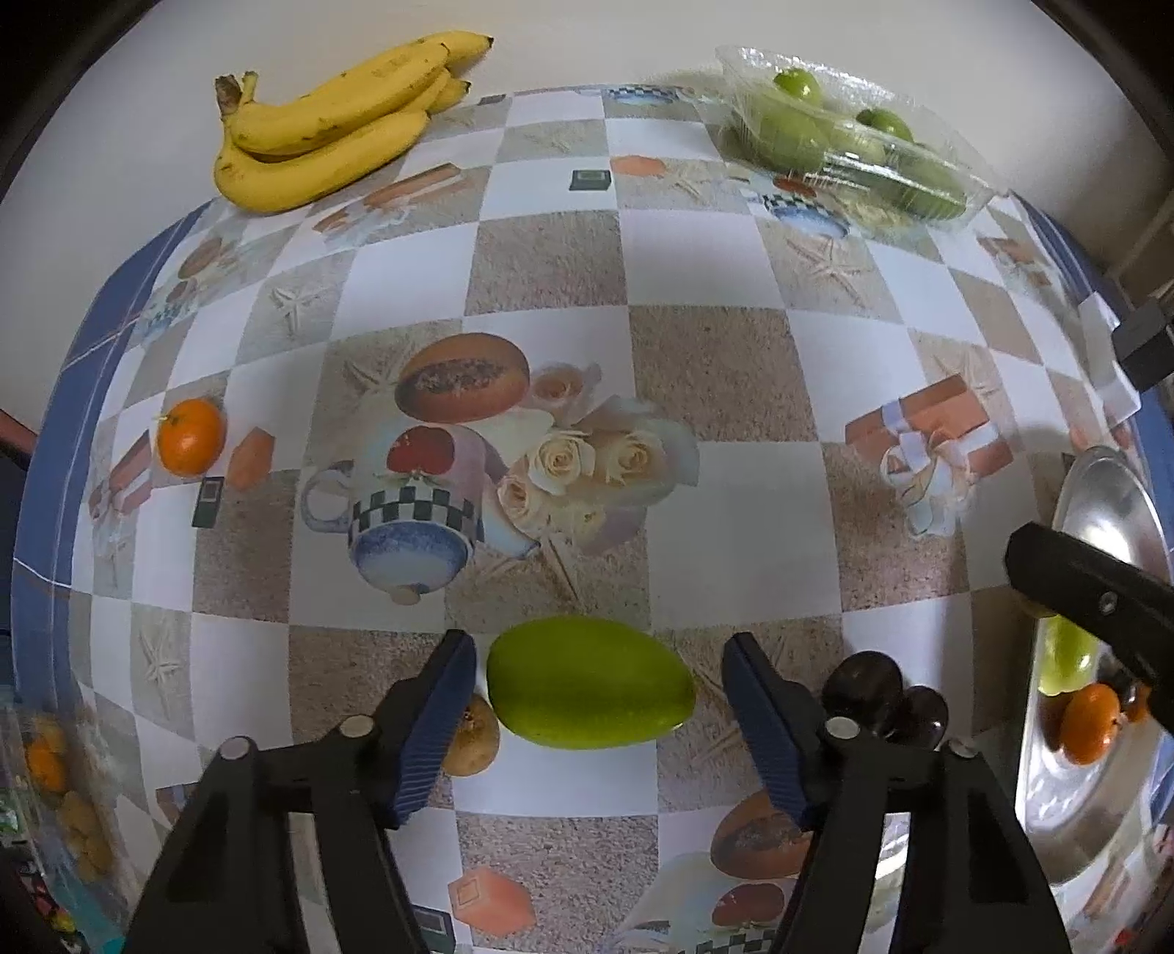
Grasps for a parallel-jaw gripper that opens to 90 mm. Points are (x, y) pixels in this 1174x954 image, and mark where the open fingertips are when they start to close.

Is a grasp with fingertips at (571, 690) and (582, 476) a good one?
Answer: No

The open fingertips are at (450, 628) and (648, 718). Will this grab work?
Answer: No

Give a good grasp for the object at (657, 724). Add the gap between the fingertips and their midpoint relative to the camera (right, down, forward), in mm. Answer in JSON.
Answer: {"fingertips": [[591, 769], [594, 582]], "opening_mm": 57, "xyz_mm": [-1, 47, 126]}

